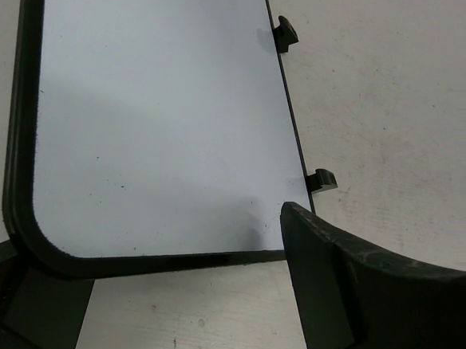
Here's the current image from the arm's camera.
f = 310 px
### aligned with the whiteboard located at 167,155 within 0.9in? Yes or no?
No

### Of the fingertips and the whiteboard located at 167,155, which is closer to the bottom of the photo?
The fingertips

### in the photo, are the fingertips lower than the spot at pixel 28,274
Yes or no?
No

